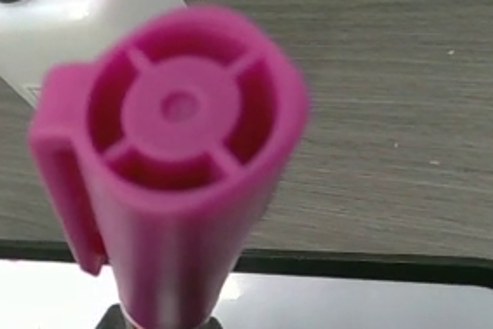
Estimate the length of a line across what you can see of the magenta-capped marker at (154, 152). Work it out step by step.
True size ≈ 2.0 cm
Edge pixels: (42, 92), (263, 210)
Apparent size = √((263 - 42)² + (210 - 92)²) = 251 px
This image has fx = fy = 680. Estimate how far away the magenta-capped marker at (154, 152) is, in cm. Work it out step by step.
Distance from the camera = focal length × true size / apparent size = 680 × 2.0 / 251 = 5.4 cm
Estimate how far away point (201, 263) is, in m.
0.062
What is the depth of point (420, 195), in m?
0.317
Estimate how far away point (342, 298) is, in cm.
16.6
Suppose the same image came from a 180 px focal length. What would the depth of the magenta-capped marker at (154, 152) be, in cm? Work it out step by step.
Distance from the camera = focal length × true size / apparent size = 180 × 2.0 / 251 = 1.4 cm
